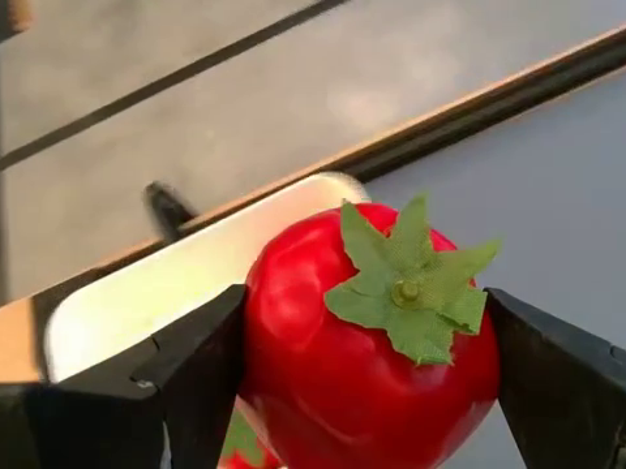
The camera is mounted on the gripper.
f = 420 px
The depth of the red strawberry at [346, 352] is 8.4 cm.
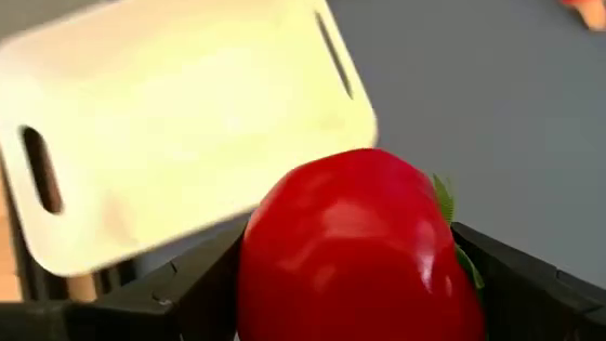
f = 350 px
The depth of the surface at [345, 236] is 7.6 cm.
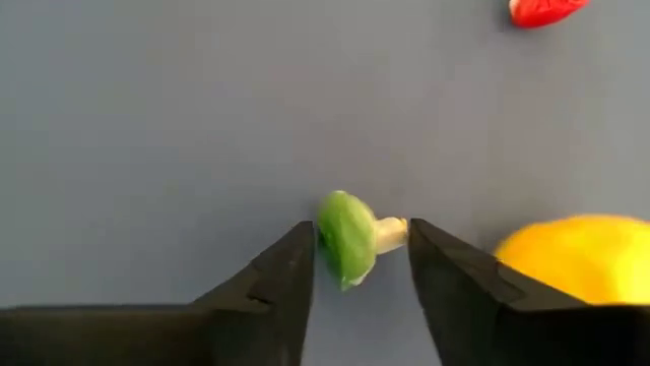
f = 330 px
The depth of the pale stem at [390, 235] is 10.6 cm.
